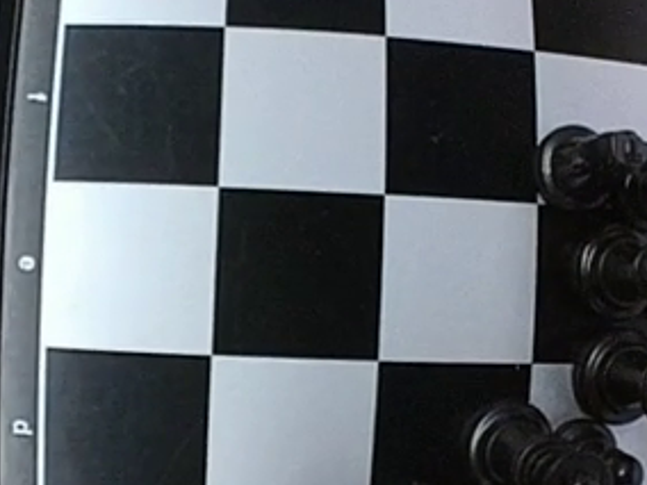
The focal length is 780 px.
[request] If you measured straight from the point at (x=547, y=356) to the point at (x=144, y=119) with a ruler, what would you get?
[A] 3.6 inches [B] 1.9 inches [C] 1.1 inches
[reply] A
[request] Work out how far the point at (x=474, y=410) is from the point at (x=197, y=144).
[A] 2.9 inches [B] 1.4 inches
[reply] A
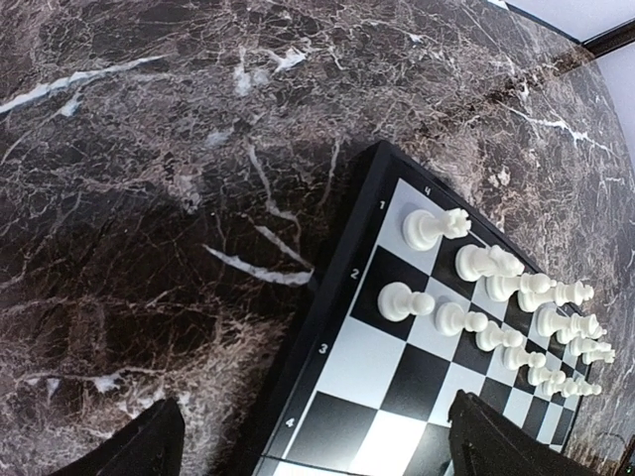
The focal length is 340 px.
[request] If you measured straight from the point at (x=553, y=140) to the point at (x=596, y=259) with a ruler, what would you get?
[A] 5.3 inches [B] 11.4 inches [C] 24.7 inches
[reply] A
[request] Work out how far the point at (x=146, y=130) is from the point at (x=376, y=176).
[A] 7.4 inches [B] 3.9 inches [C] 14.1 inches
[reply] B
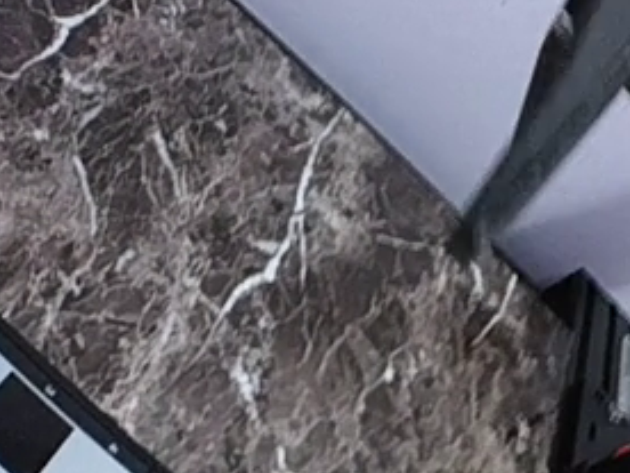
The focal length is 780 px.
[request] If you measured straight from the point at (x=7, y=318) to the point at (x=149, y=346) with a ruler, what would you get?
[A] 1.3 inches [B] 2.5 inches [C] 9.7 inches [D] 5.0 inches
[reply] B
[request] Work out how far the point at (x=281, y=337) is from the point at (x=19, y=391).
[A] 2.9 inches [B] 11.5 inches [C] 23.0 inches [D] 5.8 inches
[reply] D
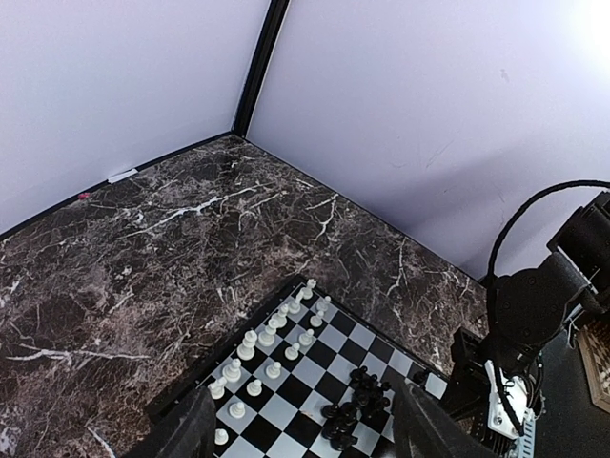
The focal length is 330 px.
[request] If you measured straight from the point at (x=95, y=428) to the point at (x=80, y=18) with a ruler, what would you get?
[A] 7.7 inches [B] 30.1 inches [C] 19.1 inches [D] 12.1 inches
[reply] C
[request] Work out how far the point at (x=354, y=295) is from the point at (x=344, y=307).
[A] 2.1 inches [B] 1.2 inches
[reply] A
